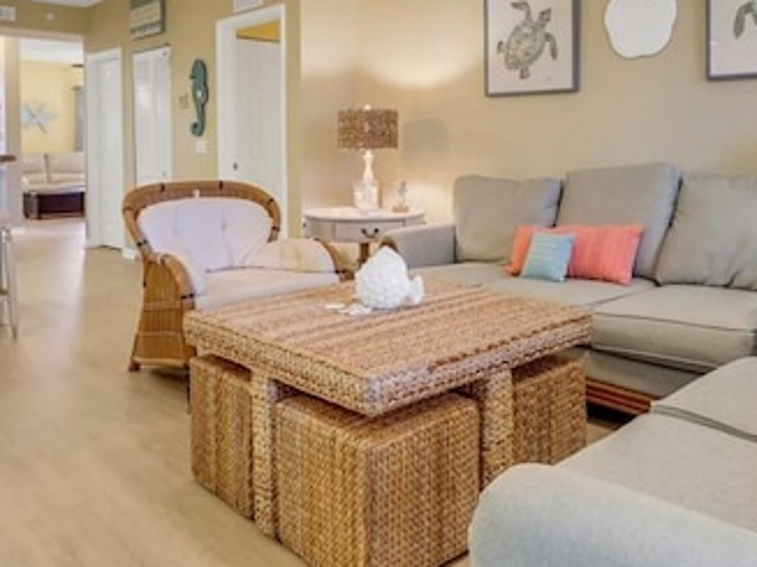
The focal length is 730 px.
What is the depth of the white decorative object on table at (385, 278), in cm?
237.9
